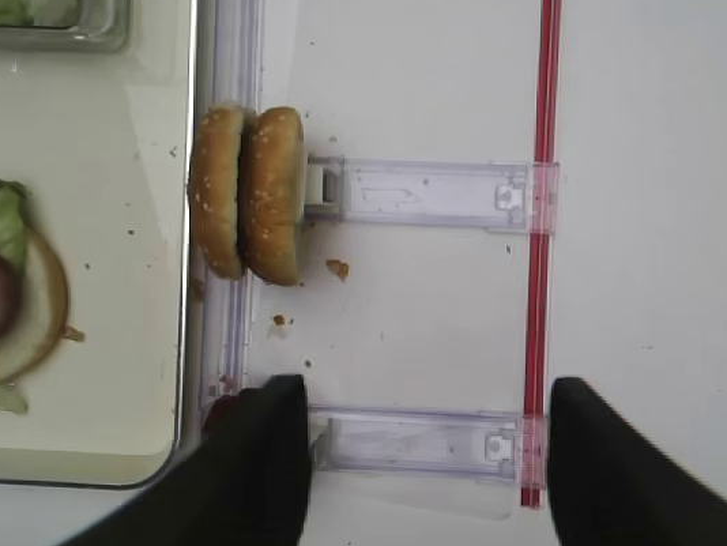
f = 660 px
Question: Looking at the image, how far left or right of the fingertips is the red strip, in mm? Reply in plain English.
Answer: Probably 57 mm right.

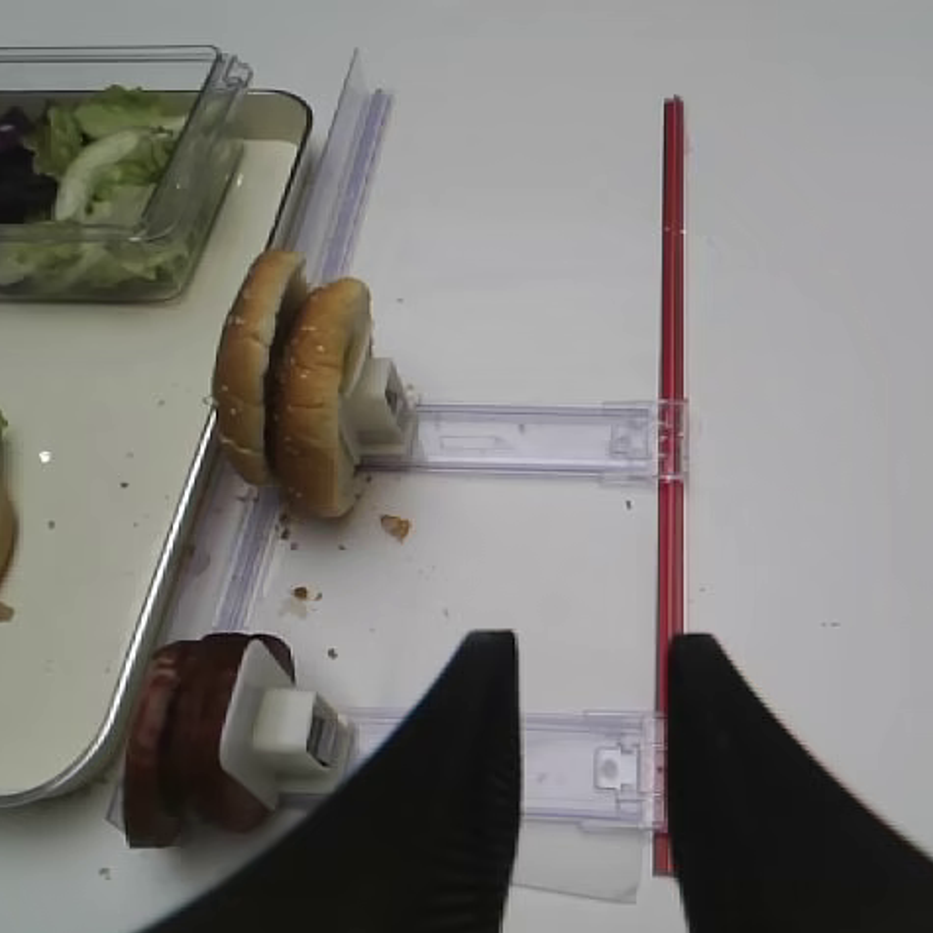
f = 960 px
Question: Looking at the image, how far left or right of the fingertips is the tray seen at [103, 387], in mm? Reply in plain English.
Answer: Probably 214 mm left.

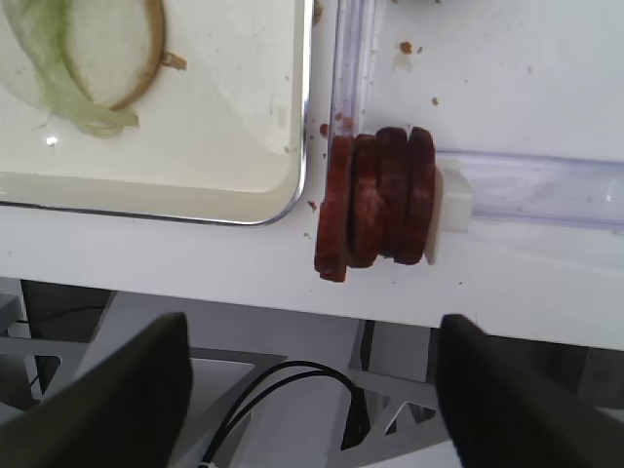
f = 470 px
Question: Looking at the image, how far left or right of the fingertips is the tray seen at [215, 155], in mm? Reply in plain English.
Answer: Probably 51 mm left.

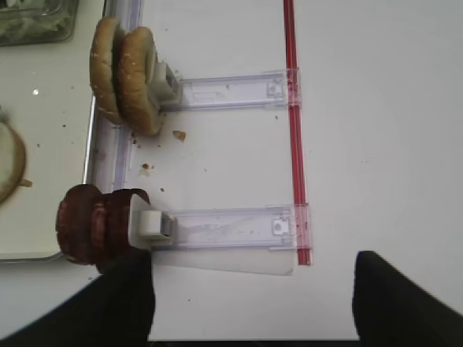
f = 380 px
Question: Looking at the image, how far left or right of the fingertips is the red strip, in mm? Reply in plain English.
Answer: Probably 40 mm right.

